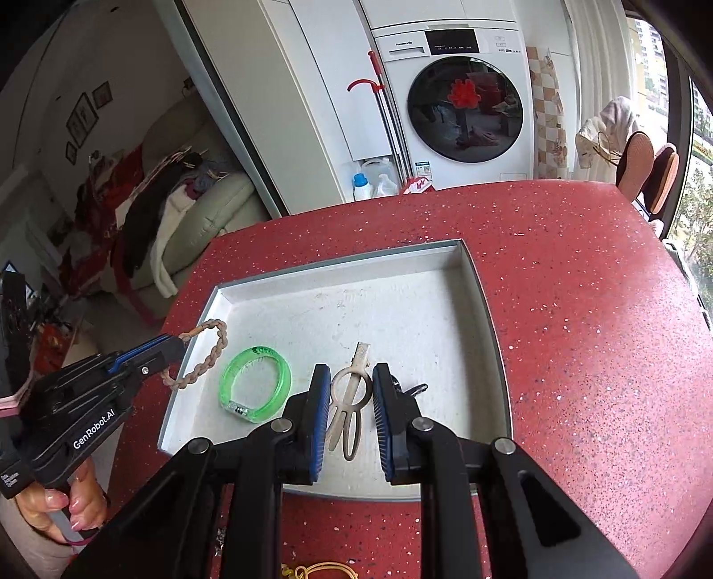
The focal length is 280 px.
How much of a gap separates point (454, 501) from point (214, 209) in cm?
100.0

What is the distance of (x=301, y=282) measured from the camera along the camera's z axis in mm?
294

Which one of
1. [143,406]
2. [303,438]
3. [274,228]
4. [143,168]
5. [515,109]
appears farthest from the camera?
[143,168]

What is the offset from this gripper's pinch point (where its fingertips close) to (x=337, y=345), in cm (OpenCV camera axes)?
(-1.1, 0.0, 11.4)

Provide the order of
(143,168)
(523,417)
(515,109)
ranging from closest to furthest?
(523,417) → (515,109) → (143,168)

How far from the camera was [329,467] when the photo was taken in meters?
0.177

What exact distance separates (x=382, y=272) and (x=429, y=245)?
0.056 m

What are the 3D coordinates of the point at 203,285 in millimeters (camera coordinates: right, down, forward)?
(-237, -31, 403)

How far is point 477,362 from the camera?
192 millimetres

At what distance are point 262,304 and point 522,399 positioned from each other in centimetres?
28.2

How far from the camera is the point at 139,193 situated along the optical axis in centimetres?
84.6

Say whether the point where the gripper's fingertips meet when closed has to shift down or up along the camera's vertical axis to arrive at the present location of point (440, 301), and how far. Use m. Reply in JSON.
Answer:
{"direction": "up", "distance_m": 0.039}

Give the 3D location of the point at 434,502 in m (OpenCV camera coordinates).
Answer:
(0.018, 0.042, 0.045)

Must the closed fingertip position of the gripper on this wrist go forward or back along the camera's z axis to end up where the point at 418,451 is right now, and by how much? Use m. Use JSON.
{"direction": "back", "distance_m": 0.061}

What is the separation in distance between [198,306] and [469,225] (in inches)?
15.29

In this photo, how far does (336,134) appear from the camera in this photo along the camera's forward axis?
1.028 m

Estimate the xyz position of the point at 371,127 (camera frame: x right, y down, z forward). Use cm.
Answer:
(10.0, -78.0, 102.2)

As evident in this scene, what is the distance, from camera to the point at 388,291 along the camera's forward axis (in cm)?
26.6

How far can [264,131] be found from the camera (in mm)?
818

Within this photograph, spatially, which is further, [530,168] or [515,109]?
[530,168]

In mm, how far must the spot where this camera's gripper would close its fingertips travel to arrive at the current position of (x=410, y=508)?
110

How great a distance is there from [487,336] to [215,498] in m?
0.192

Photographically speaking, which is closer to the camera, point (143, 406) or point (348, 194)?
point (143, 406)

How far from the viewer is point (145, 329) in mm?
1415

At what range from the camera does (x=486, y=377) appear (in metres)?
0.177

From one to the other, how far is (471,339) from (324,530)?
7.39 inches

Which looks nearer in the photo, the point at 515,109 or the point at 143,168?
the point at 515,109
